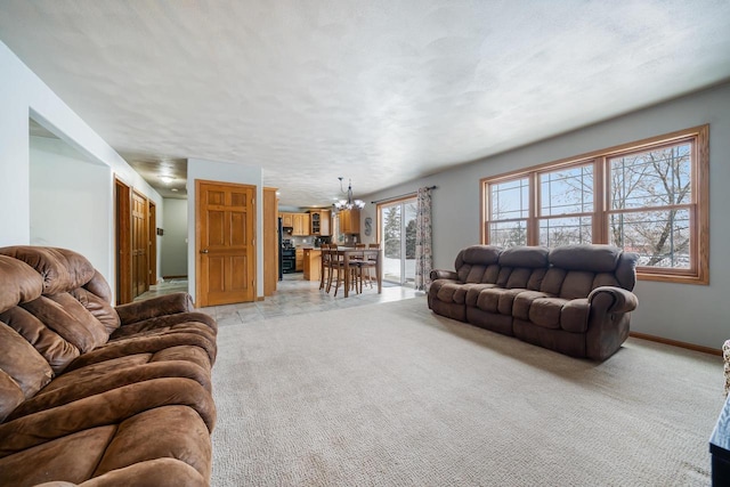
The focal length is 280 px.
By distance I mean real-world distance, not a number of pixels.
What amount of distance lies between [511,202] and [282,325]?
13.3 feet

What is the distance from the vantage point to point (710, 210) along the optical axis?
8.84 feet

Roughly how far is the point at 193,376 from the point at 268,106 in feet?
8.83

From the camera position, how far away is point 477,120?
3.32 meters

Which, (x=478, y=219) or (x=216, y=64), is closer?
(x=216, y=64)

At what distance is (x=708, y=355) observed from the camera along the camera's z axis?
262 cm

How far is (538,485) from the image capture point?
122cm

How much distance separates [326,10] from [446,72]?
3.69 ft

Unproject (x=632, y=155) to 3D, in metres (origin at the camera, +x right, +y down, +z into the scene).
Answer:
(3.18, -1.04, 3.29)

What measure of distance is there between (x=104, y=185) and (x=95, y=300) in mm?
2936

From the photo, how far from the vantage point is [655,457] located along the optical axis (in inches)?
54.0

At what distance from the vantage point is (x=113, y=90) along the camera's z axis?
2.62m

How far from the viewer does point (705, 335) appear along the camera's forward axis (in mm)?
2699

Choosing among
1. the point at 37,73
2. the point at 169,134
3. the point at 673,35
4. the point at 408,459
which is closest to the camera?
the point at 408,459

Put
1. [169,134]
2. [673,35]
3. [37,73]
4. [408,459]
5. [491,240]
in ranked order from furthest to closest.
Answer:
[491,240] > [169,134] > [37,73] > [673,35] > [408,459]

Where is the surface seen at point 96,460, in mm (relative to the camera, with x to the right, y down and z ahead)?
(-753, 607, 775)

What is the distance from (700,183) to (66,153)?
293 inches

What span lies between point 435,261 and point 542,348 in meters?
3.27

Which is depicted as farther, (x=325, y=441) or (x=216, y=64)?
(x=216, y=64)

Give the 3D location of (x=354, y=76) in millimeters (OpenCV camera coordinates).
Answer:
(-95, -1455, 2416)

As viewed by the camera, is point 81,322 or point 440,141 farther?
point 440,141

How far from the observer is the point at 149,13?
1734mm

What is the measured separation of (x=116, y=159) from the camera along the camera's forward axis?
168 inches
